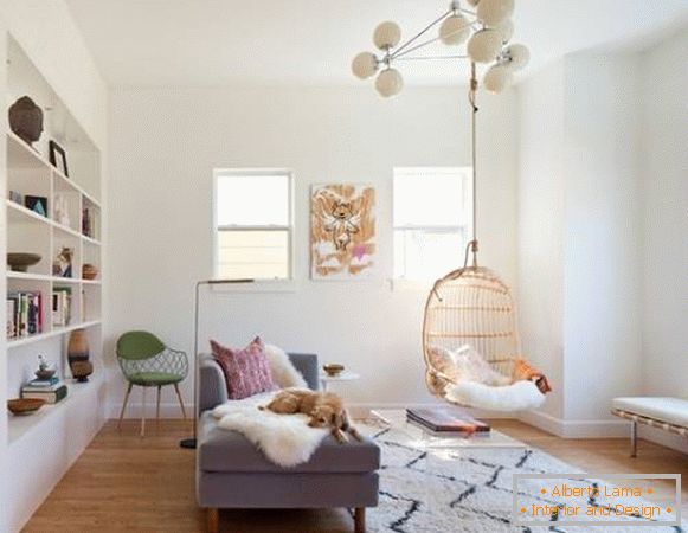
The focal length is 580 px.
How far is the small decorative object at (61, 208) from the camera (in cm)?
404.3
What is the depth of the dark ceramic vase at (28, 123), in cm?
323.0
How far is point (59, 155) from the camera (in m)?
4.109
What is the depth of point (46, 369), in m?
3.705
